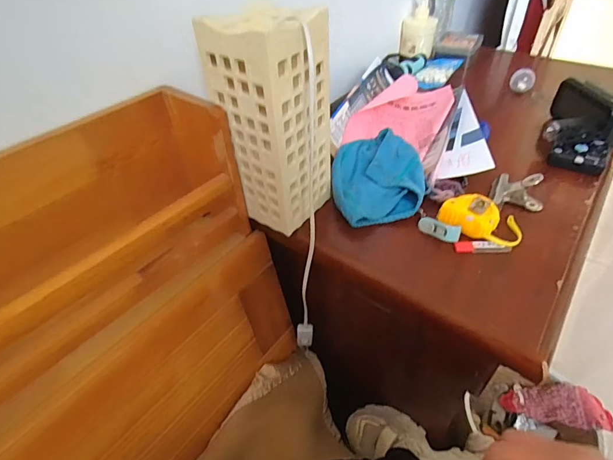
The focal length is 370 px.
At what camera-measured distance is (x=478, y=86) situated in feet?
3.34

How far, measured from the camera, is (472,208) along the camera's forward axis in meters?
0.47

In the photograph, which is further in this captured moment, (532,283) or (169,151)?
(169,151)

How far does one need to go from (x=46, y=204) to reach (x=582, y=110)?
773mm

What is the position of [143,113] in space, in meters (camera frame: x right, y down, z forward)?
(-0.193, -0.138, 0.441)

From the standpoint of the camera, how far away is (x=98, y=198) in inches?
18.07

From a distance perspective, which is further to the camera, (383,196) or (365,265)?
(383,196)

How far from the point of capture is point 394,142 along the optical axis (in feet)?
1.81

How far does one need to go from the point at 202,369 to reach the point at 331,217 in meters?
0.27

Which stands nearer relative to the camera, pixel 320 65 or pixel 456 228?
pixel 320 65

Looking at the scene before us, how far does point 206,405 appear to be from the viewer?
53.8cm

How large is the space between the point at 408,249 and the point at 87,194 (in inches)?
15.72

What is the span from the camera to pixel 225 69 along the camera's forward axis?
382 millimetres

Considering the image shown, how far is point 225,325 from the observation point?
525mm

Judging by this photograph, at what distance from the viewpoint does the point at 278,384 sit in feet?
1.98

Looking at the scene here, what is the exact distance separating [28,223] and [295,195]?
29.8cm

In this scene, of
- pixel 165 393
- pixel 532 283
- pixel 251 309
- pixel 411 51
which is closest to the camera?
pixel 532 283

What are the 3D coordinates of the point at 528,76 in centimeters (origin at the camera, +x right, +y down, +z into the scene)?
(44.3, -30.7, 73.6)

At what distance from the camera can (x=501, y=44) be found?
96.9cm

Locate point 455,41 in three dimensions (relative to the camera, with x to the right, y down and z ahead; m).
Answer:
(0.347, -0.439, 0.858)

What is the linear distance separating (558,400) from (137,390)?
838 millimetres

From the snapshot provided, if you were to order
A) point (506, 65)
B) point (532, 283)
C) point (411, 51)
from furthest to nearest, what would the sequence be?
point (506, 65) > point (411, 51) > point (532, 283)

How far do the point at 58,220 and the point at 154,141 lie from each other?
0.475 feet
